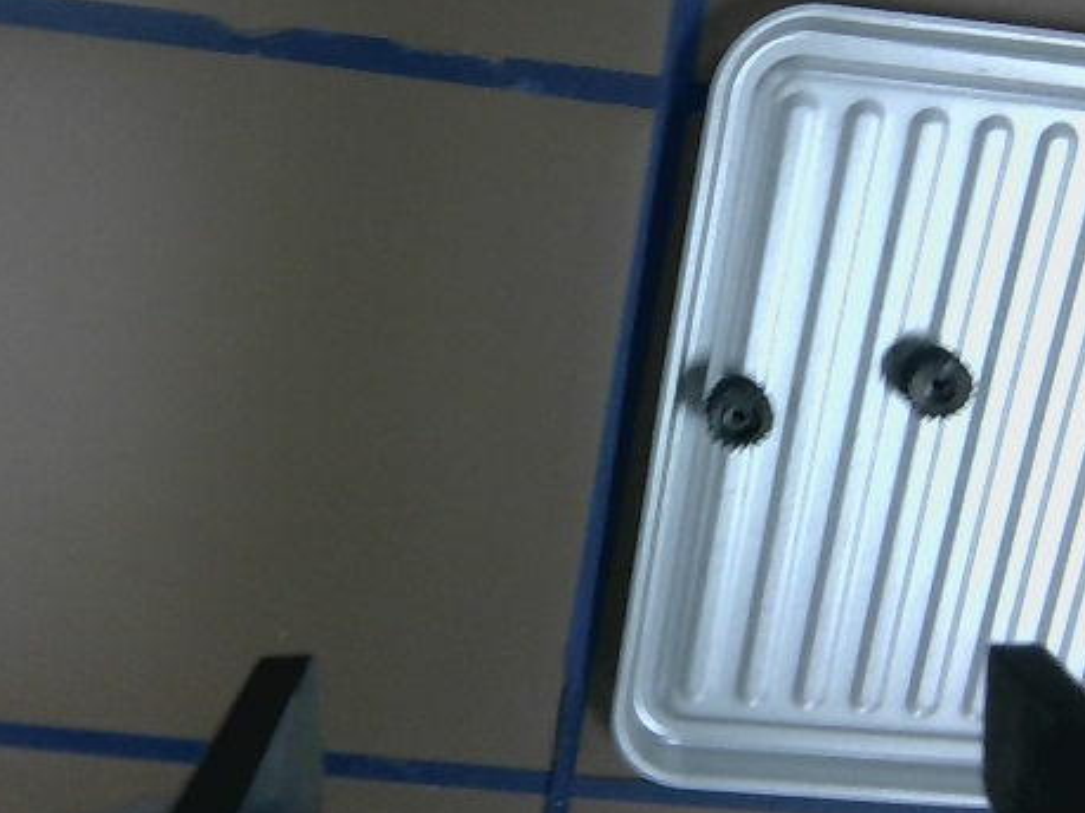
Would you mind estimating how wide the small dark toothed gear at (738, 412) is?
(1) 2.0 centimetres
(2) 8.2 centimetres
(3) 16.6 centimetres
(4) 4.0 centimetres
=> 1
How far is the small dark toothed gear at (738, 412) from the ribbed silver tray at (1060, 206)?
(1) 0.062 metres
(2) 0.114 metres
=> 2
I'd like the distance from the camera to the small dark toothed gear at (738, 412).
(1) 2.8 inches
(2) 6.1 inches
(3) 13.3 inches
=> 3
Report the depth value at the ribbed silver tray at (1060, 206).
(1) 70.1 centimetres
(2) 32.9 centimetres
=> 2
